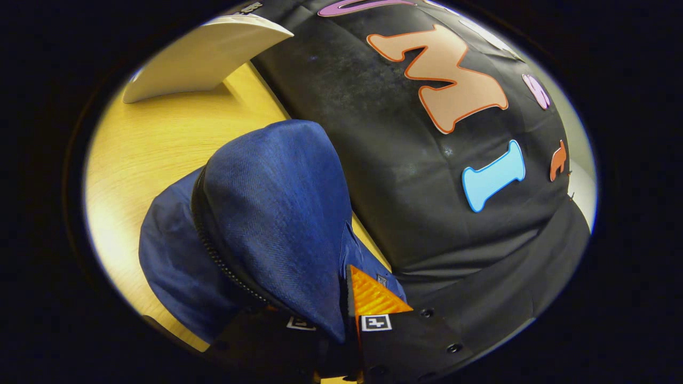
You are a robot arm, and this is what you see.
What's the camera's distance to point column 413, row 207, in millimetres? 448
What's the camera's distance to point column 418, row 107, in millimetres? 327
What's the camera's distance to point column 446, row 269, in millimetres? 541
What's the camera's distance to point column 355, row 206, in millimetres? 494
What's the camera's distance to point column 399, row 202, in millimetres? 450
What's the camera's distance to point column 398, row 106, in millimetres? 336
